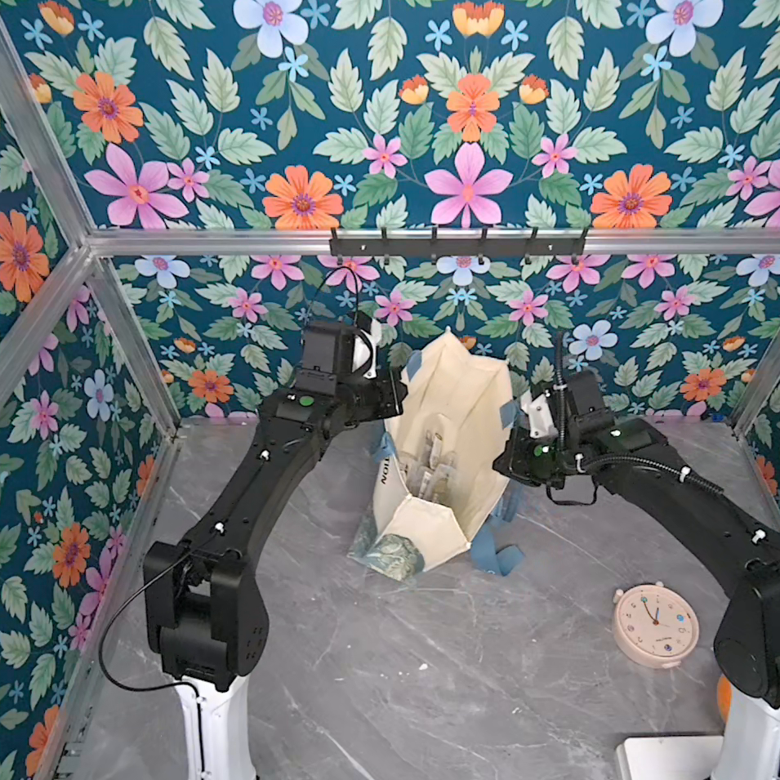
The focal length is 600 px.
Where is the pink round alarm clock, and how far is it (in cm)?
(656, 624), 92.4 cm
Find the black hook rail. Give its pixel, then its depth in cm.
(385, 245), 94.4 cm
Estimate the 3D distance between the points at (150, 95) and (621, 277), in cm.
75.5
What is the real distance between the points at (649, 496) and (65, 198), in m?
0.916
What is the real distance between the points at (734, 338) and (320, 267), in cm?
76.4
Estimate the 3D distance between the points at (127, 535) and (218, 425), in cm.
28.7
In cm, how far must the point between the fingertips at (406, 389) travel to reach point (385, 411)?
10.4
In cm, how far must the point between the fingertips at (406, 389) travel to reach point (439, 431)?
23.1
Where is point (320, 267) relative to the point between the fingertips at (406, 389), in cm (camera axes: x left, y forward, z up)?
14.7, 10.2, 21.8
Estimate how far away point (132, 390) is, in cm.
115.5
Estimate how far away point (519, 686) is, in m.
0.895
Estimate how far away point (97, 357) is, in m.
1.032
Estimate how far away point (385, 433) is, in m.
0.838
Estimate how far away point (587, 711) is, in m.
0.869
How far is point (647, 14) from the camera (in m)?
0.723
